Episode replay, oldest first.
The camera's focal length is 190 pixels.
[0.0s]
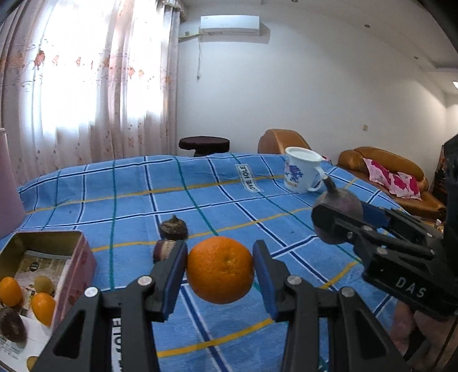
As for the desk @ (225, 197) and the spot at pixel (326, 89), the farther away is the spot at pixel (326, 89).
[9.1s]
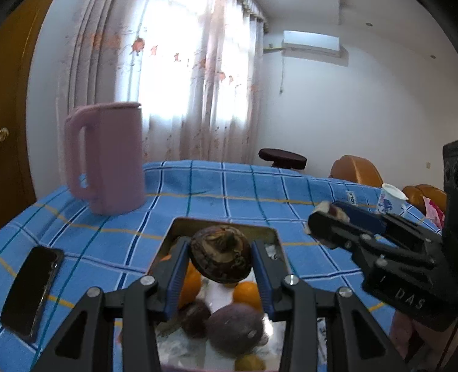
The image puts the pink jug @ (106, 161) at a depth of 28 cm.
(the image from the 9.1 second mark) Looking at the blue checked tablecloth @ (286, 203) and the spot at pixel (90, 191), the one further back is the blue checked tablecloth @ (286, 203).
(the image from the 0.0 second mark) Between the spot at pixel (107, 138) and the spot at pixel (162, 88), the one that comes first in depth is the spot at pixel (107, 138).
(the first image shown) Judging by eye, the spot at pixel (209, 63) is 217 cm from the camera.
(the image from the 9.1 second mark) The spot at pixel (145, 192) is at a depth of 41 cm.
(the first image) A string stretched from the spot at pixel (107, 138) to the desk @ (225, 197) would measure 124 cm.
